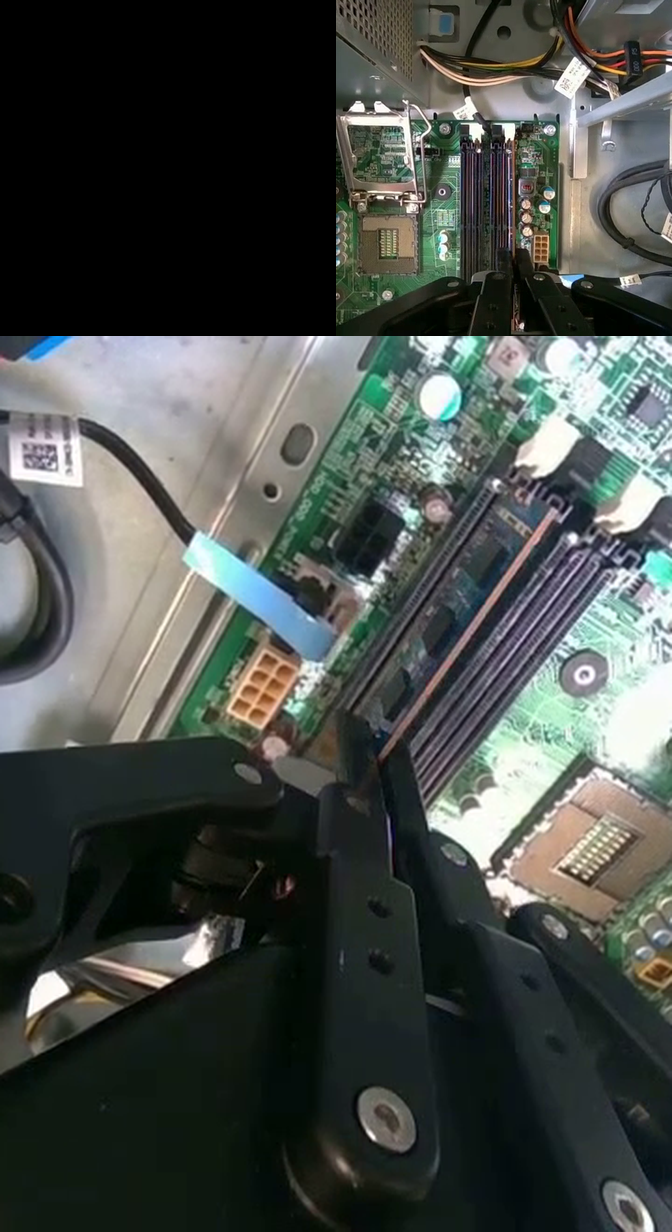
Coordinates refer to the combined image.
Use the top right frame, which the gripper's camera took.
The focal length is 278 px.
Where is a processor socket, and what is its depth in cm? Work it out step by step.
Location: (391, 242)
Opposite edges: (388, 215), (388, 273)
Size in the image = 273 - 215 = 58 px
Real size ~ 4.0 cm
Depth = focal length * real size / size in the image = 278 * 4.0 / 58 = 19.2 cm
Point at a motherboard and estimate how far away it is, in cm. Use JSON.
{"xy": [381, 203], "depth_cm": 18.9}
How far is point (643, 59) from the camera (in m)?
0.172
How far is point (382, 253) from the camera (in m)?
0.192
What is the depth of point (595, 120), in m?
0.162
